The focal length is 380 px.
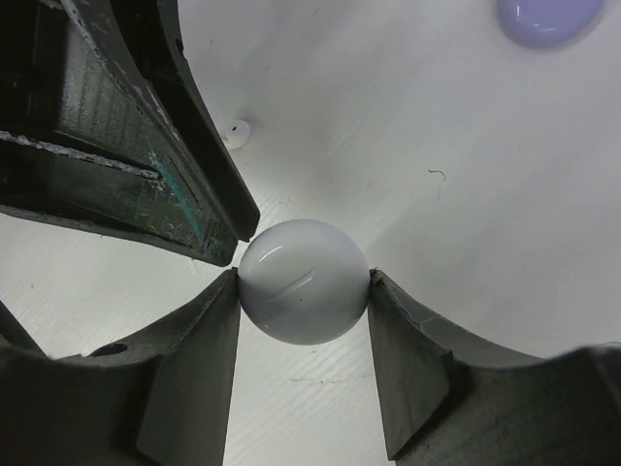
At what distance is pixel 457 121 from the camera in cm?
21.8

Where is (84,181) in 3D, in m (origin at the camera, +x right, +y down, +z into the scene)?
(-0.074, -0.017, 0.123)

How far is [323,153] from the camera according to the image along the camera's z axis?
237mm

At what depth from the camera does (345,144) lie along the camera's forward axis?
0.765 feet

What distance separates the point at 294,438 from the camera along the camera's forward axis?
0.257 metres

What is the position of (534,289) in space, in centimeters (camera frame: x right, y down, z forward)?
(12.9, 3.2, 21.6)

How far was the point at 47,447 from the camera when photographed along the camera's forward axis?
4.3 cm

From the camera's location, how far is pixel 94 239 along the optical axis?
0.281m

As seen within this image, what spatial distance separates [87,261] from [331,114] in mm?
210

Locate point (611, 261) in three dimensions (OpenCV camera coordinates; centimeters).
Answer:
(16.6, 1.5, 20.6)

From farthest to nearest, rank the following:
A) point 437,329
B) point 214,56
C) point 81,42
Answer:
1. point 214,56
2. point 81,42
3. point 437,329

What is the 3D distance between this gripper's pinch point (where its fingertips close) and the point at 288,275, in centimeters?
2.1

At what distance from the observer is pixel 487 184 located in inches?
8.54

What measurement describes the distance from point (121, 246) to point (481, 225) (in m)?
0.245

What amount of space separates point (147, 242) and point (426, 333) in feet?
0.310

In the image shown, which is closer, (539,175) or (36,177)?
(36,177)

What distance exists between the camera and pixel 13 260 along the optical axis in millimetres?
300

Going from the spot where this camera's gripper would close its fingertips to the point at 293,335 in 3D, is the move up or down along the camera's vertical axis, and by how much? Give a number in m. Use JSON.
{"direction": "down", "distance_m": 0.020}

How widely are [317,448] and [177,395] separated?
214mm

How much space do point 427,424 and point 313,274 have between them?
6.2 centimetres

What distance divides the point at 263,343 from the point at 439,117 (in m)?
0.181

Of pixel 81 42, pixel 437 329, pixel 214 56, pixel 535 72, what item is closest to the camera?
pixel 437 329

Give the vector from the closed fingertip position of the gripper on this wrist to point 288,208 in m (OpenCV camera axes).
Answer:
(-0.012, -0.034, 0.095)

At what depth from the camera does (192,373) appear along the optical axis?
8.4cm

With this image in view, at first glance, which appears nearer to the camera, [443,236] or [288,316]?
[288,316]

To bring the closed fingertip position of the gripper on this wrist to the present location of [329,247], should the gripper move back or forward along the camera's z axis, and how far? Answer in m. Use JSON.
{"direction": "back", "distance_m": 0.020}
